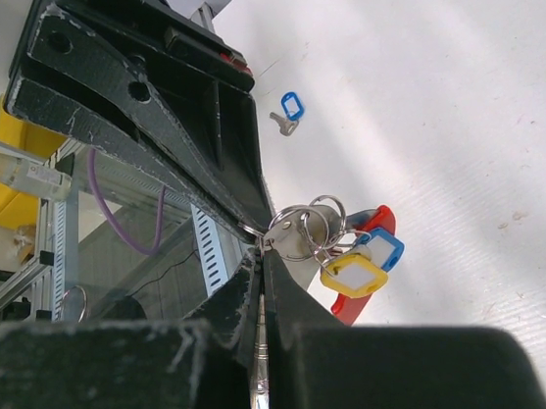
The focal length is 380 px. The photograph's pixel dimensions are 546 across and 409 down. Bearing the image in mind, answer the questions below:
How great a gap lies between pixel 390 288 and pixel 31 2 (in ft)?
1.047

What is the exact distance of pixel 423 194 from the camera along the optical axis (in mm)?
352

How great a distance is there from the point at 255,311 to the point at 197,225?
45.4 cm

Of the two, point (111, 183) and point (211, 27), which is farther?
point (111, 183)

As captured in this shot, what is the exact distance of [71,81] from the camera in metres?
0.156

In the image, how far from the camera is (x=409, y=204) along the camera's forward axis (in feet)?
1.170

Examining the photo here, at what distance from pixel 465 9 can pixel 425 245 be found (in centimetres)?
24.6

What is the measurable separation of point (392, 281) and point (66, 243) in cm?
63.7

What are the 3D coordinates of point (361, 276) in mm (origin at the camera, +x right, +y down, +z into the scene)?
(37, 30, 160)

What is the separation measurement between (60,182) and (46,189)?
0.030 meters

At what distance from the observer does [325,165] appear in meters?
0.427

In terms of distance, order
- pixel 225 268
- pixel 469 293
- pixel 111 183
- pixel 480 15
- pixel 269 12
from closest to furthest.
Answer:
1. pixel 469 293
2. pixel 480 15
3. pixel 225 268
4. pixel 269 12
5. pixel 111 183

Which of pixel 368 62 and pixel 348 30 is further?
pixel 348 30

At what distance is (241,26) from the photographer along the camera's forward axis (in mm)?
612

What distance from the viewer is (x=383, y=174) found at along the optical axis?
15.06 inches

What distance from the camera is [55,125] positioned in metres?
0.163

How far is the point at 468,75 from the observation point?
14.32 inches

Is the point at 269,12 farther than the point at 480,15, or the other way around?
the point at 269,12

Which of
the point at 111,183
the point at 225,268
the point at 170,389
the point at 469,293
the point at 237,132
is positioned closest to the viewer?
the point at 170,389

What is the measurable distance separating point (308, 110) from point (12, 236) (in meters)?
2.614

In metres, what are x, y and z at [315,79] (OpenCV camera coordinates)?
(0.052, -0.155, 0.479)

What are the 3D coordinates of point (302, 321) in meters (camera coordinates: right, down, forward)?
(0.006, 0.024, 0.079)

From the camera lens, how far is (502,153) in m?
0.324
